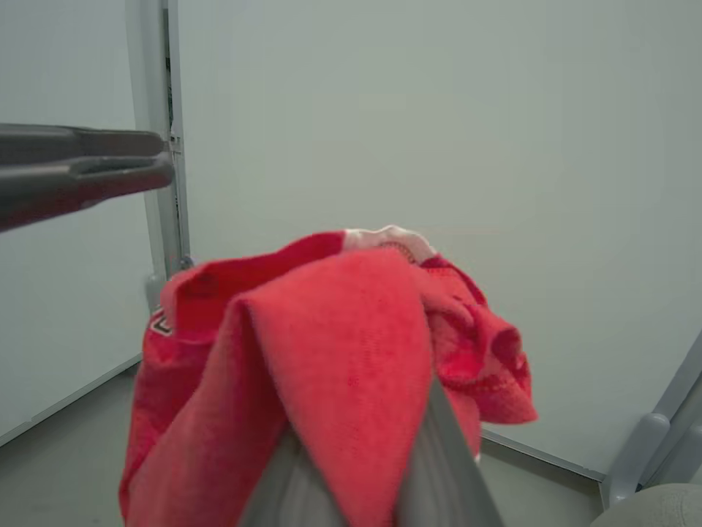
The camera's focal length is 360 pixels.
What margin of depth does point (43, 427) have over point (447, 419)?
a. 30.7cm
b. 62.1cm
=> b.
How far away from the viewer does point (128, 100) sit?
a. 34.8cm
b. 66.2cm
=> b.
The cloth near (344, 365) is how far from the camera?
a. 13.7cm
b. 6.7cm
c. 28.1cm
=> b.
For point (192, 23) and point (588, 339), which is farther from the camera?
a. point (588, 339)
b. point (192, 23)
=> b.
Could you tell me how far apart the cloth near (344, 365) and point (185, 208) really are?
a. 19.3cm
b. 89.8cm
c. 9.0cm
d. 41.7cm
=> b.
